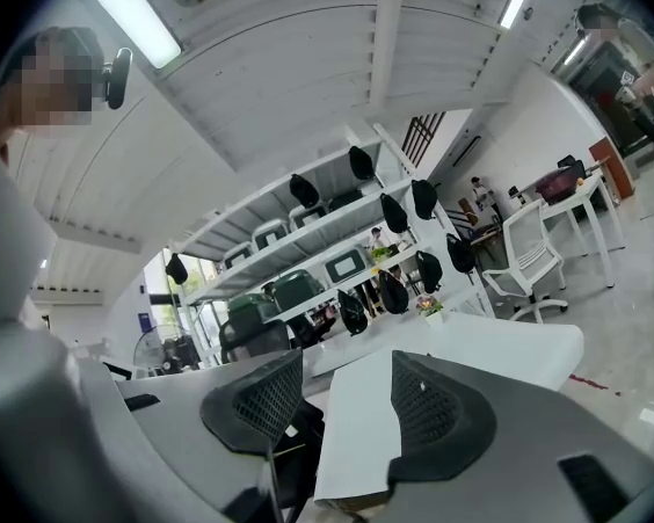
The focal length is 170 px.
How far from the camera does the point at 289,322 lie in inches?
74.27

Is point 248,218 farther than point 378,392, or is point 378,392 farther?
point 248,218

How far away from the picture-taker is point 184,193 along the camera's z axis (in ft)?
6.047

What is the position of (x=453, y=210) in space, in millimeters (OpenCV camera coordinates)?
(3606, -1504, 4224)

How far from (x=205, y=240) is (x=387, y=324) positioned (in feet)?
5.209

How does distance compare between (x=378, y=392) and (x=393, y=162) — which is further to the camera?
(x=393, y=162)

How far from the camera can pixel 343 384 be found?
2.002ft

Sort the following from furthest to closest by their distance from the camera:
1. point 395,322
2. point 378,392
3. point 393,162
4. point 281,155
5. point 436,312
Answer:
point 281,155 > point 393,162 > point 395,322 > point 436,312 > point 378,392

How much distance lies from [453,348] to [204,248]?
6.021ft

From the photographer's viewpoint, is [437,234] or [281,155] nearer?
[437,234]

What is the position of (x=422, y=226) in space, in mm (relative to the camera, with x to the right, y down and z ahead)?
(858, -321, 1440)

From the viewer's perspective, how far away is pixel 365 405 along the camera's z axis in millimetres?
422

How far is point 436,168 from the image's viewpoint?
3.772 meters

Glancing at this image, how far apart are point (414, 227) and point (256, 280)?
5.164 ft

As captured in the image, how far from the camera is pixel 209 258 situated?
1.603 m

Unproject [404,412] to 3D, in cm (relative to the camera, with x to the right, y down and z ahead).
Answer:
(4.0, 8.1, 7.1)

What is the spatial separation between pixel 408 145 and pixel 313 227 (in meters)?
4.956

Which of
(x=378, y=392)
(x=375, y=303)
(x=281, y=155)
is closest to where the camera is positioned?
(x=378, y=392)

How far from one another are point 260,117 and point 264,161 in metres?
0.488

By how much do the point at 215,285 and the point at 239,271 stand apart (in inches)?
8.87

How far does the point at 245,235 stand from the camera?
1602 mm

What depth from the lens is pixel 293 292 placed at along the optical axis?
1175mm

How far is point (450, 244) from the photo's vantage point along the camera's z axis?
956 millimetres
